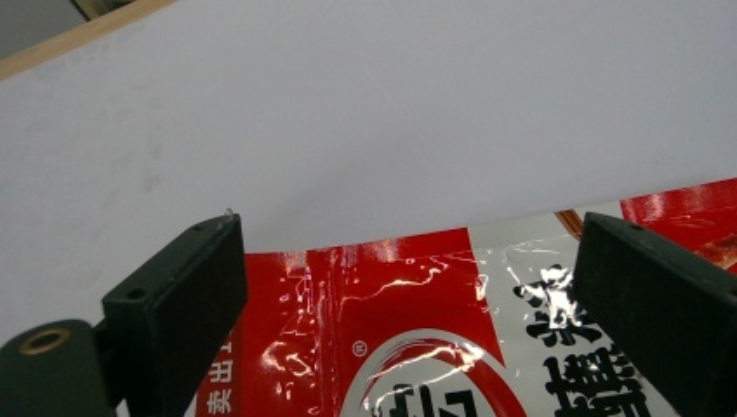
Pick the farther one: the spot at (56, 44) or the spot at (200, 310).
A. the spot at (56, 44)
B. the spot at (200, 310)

A

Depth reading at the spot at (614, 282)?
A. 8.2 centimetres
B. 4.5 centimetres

A

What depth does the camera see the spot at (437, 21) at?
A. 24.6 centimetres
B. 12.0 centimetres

A

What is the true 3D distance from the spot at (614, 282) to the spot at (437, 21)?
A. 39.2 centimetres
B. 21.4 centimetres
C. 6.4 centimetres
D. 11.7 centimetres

B

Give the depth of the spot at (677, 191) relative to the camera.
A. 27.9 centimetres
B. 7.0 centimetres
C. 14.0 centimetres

C

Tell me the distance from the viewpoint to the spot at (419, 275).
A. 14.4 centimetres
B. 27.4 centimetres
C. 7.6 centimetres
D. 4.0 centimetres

A

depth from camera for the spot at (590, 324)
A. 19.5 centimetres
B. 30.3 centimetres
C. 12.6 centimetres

C

